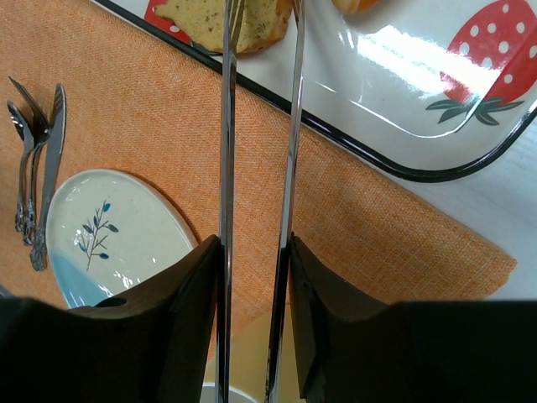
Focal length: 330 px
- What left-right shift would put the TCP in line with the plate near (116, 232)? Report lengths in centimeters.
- 13.9 centimeters left or so.
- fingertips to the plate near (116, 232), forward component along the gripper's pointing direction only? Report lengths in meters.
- 0.094 meters from the fingertips.
